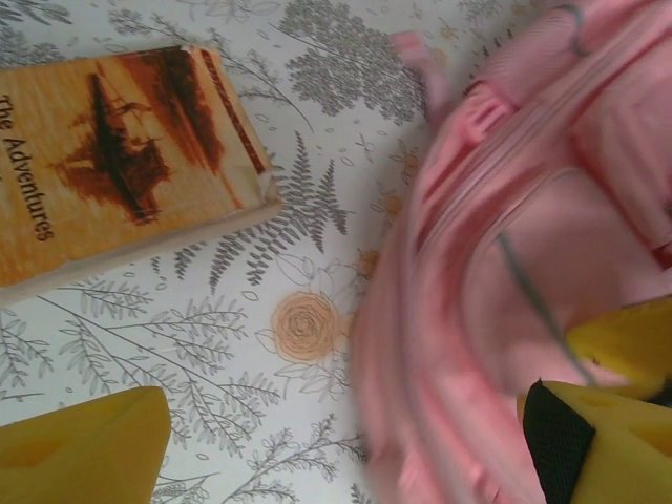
For this image, determine the depth of the spot at pixel column 41, row 20.
Answer: approximately 8.6 inches
Depth reading at the spot at pixel column 406, row 417?
Answer: approximately 8.9 inches
Okay, the spot at pixel column 200, row 288 versus the spot at pixel column 414, row 50: which one's closer to the camera?
Answer: the spot at pixel column 200, row 288
How far does the camera sit from the spot at pixel column 89, row 67?
Answer: approximately 8.0 inches
For this image, determine the depth of the spot at pixel column 473, row 382.
Answer: approximately 8.7 inches
How far into the scene is the spot at pixel column 473, row 222, counting from the camera?
Answer: approximately 9.3 inches
In the actual world, the spot at pixel column 89, row 67 is how far from the spot at pixel column 414, row 50?
Answer: approximately 8.5 inches
